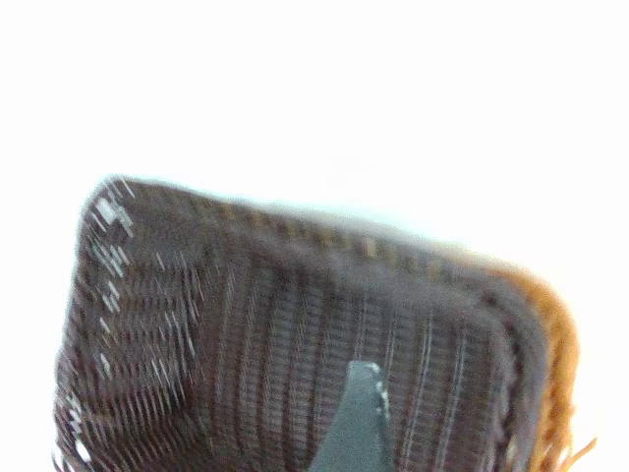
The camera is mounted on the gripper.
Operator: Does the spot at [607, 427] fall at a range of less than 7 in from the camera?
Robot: no
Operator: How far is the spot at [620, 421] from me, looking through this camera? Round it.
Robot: approx. 0.36 m
